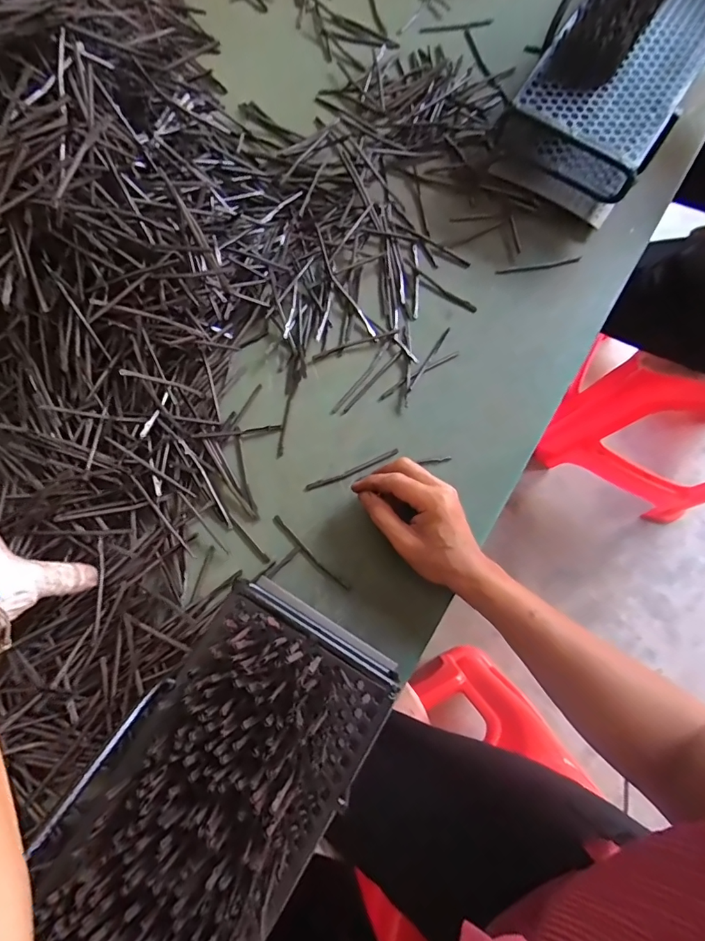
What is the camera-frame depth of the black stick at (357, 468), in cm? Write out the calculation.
Edge pixels: (304, 491), (397, 453)
Actual size parallel to the image plane ≈ 10.0 cm
Size in the image = √((397 − 304)² + (491 − 453)²) = 100 px
Focal length ≈ 460 px
Distance from the camera = focal length × actual size / size in the image = 460 × 10.0 / 100 = 46.0 cm
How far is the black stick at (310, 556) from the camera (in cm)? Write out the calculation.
Edge pixels: (273, 517), (346, 590)
Actual size parallel to the image plane ≈ 9.6 cm
Size in the image = √((346 − 273)² + (590 − 517)²) = 103 px
Distance from the camera = focal length × actual size / size in the image = 460 × 9.6 / 103 = 42.9 cm
